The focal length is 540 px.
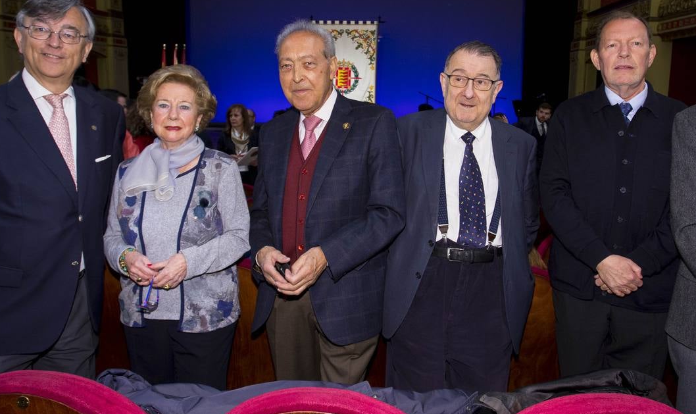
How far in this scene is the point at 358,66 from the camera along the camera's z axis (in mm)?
11268

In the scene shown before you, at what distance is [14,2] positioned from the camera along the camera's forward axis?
10066 mm

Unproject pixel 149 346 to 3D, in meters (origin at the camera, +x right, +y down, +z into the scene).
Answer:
(-0.58, 0.41, 1.66)

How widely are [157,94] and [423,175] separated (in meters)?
0.85

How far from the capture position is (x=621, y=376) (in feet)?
3.89

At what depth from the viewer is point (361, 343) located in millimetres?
1694

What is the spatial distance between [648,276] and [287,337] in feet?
3.69

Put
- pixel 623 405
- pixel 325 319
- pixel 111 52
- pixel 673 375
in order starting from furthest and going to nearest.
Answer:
1. pixel 111 52
2. pixel 673 375
3. pixel 325 319
4. pixel 623 405

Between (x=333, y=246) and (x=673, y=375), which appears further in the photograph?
(x=673, y=375)

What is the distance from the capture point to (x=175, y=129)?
5.54 ft

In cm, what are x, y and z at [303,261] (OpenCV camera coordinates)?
(-12, 15, 152)

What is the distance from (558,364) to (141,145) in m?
2.64

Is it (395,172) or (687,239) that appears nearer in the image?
(687,239)

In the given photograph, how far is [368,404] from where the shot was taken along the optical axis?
864 millimetres

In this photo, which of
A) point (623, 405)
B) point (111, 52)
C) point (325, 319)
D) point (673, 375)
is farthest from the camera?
point (111, 52)

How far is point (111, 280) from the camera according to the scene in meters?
2.17

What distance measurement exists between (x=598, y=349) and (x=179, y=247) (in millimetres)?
1335

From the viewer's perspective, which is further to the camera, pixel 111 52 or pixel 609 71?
pixel 111 52

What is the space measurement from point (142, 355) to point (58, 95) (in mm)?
790

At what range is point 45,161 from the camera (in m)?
1.52

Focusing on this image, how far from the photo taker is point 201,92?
1755mm

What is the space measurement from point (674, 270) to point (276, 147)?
1313 mm

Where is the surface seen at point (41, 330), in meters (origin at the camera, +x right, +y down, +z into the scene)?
(-0.83, 0.34, 1.55)
